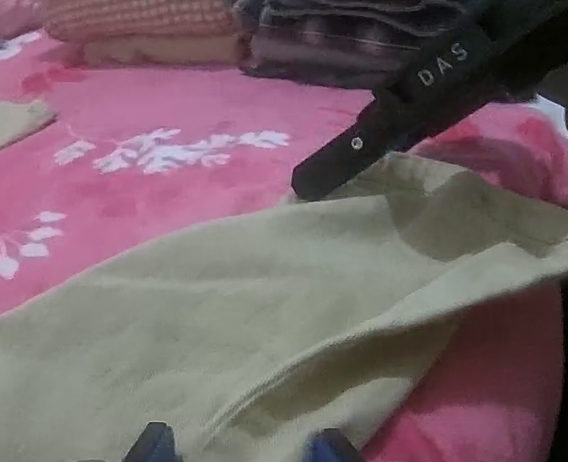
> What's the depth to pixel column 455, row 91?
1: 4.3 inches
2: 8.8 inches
2
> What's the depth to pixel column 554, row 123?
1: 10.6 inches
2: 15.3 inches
2
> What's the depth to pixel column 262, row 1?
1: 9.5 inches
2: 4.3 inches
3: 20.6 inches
3
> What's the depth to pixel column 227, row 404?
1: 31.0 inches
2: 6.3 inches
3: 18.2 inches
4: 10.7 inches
2
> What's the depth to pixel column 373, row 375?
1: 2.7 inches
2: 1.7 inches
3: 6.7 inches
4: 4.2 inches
3
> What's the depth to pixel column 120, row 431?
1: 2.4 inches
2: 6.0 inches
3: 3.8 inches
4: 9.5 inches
2
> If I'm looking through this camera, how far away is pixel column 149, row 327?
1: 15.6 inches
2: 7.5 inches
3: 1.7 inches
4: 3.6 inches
2
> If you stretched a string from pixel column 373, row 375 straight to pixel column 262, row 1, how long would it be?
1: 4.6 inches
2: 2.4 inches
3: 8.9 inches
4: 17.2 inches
4
